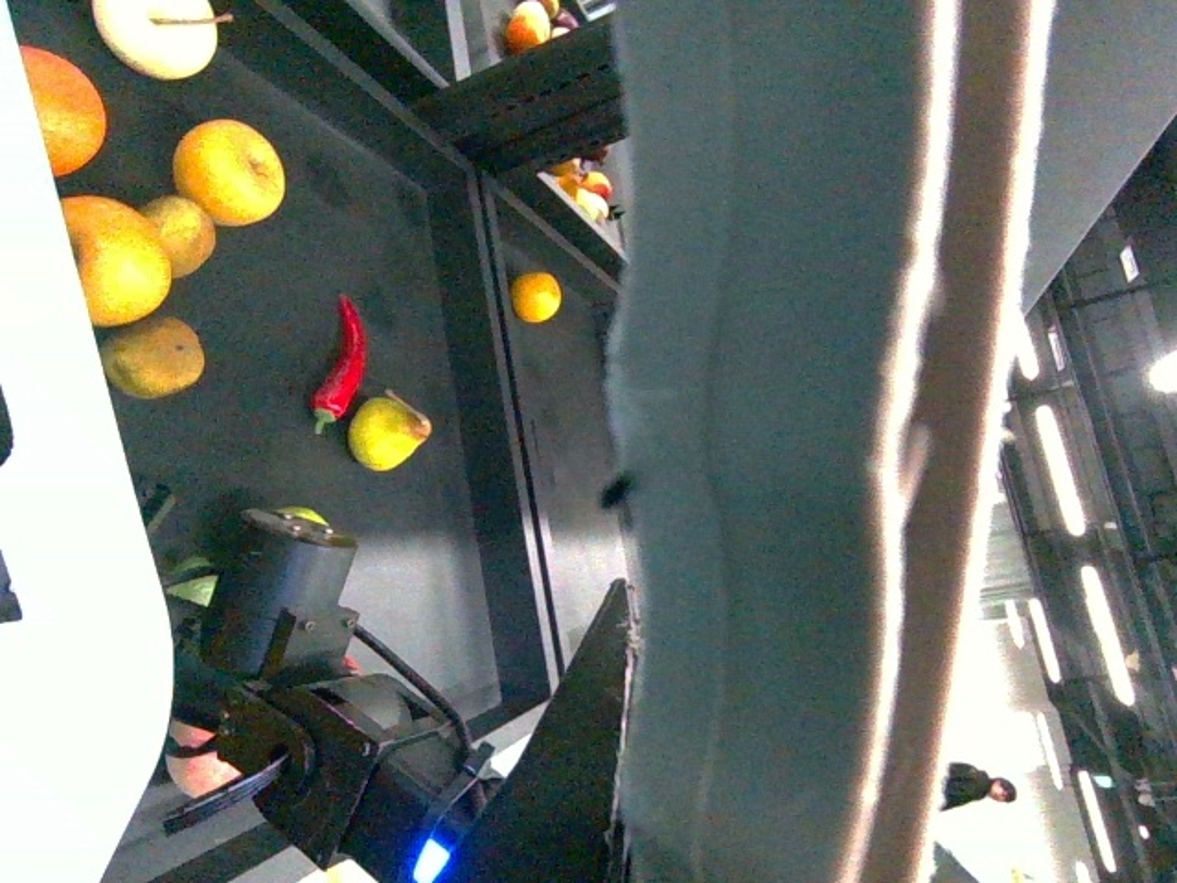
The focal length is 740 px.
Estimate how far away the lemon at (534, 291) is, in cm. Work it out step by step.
Physical size ≈ 7.3 cm
Endpoints: (530, 273), (542, 321)
Apparent size = √((542 - 530)² + (321 - 273)²) = 49 px
Depth = focal length × physical size / apparent size = 740 × 7.3 / 49 = 110.2 cm
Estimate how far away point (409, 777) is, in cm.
33.0
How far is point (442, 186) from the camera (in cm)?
92.3
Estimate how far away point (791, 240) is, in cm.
5.3
